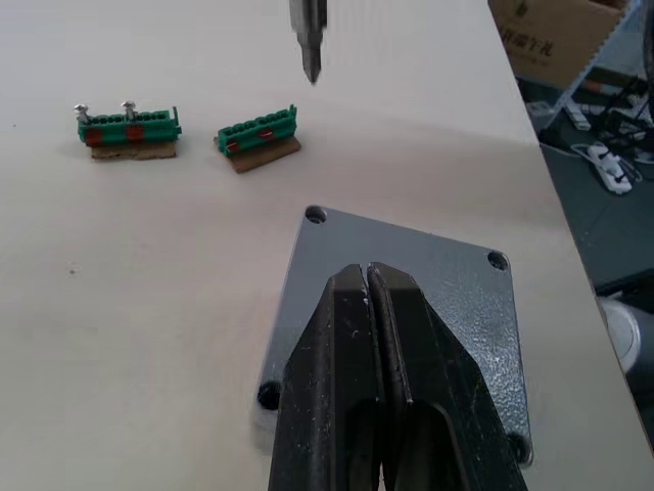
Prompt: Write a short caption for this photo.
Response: A black gripper hovers over a table holding a grey metal plate and small green parts.

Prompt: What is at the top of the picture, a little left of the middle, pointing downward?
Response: It is a metal tool tip that looks like a screwdriver bit.

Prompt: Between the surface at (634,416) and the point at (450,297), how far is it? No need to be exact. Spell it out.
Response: Five inches

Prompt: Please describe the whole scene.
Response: A pale work table is seen from above, with black gripper jaws reaching in from the bottom over a grey plate with holes in its corners. Two small green parts with red marks sit on brown pieces to the upper left, and a pointed metal bit hangs down near the top. Past the table's right edge there is a cardboard box, a white power strip and some cables on the floor.

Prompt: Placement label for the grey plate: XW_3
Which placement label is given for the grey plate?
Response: XW_3

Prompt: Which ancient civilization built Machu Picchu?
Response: The Inca built Machu Picchu in the 15th century.

